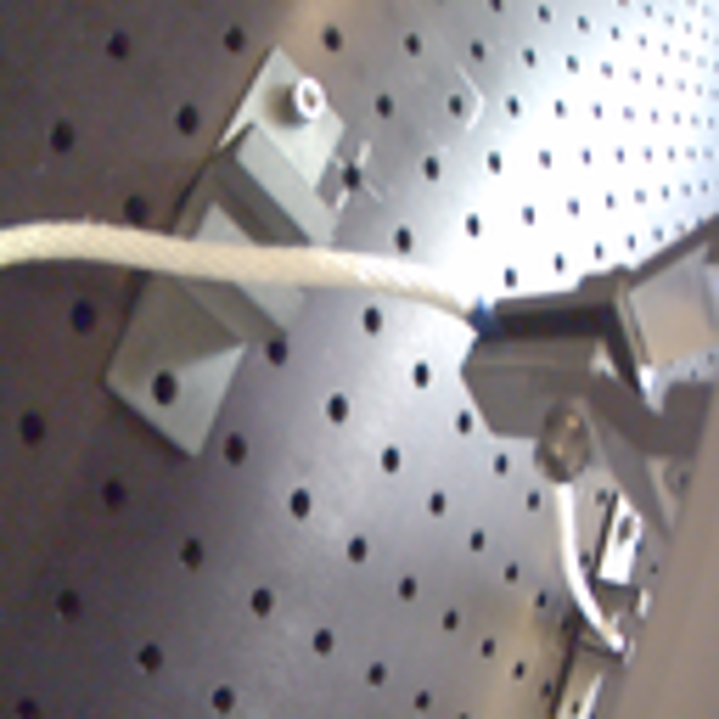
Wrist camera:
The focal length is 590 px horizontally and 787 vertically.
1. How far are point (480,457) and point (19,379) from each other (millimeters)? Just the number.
156
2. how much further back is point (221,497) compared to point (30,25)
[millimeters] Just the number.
32
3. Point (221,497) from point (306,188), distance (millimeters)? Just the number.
66
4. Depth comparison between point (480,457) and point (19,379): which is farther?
point (480,457)
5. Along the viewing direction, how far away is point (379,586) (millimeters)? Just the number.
187
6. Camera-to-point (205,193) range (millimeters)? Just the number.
148
